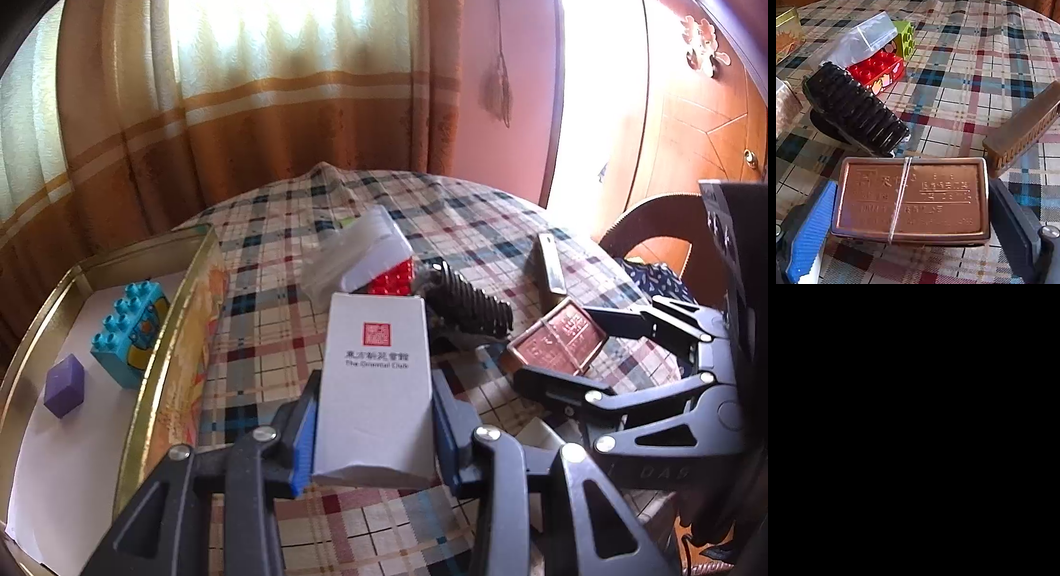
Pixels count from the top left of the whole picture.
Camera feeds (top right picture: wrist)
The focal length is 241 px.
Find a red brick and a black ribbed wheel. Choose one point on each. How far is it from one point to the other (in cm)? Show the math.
Red brick: at (877, 72), depth ≈ 19.5 cm
Black ribbed wheel: at (856, 115), depth ≈ 13.7 cm
Gap in the image plane ≈ 3.7 cm
Depth gap = 19.5 − 13.7 = 5.8 cm
Distance = √(gap in the image plane² + depth gap²) = √(3.7² + 5.8²) = 6.9 cm
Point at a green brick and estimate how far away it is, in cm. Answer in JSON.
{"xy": [904, 39], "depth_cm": 22.6}
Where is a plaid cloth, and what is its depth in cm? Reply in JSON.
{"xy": [985, 52], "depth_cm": 23.7}
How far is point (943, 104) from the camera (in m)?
0.19
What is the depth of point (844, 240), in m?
0.12
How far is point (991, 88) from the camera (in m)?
0.20
